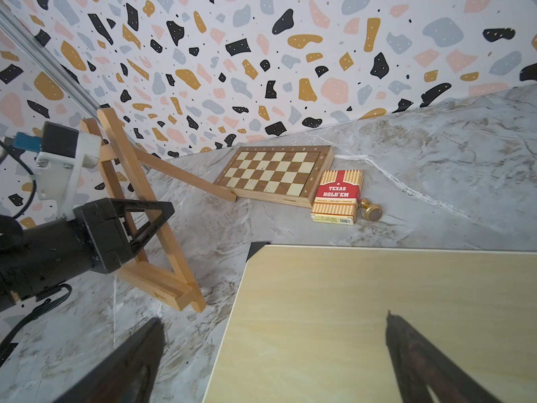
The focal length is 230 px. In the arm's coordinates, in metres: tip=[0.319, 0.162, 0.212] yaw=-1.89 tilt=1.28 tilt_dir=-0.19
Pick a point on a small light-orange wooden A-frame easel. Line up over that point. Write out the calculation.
Small light-orange wooden A-frame easel: pixel (175, 258)
Going straight down, the gripper lands at: (356, 397)
Error right in the picture ≈ -0.193 m
Error up in the picture ≈ 0.133 m
Picture right, in the arm's axes = (cos(yaw), sin(yaw)) = (cos(-1.89), sin(-1.89)) = (-0.314, -0.949)
Picture up, in the arm's axes = (-sin(yaw), cos(yaw)) = (0.949, -0.314)
Move = error right × picture right + error up × picture up = -0.193 × (-0.314, -0.949) + 0.133 × (0.949, -0.314) = (0.187, 0.141) m
Goal = tip + move = (0.319, 0.162) + (0.187, 0.141) = (0.506, 0.303) m
Length of the move = √(0.187² + 0.141²) = 0.234 m
Lined up to begin with (within 0.02 m)? 0.234 ≥ 0.02, so no
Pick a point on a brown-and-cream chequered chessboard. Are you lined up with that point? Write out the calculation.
Brown-and-cream chequered chessboard: pixel (272, 175)
Going straight down, the gripper lands at: (356, 397)
Error right in the picture ≈ -0.077 m
Error up in the picture ≈ 0.314 m
Picture right, in the arm's axes = (cos(yaw), sin(yaw)) = (cos(-1.89), sin(-1.89)) = (-0.314, -0.949)
Picture up, in the arm's axes = (-sin(yaw), cos(yaw)) = (0.949, -0.314)
Move = error right × picture right + error up × picture up = -0.077 × (-0.314, -0.949) + 0.314 × (0.949, -0.314) = (0.322, -0.026) m
Goal = tip + move = (0.319, 0.162) + (0.322, -0.026) = (0.641, 0.136) m
Length of the move = √(0.322² + (-0.026)²) = 0.323 m
Lined up (within 0.02 m)? 0.323 ≥ 0.02, so no
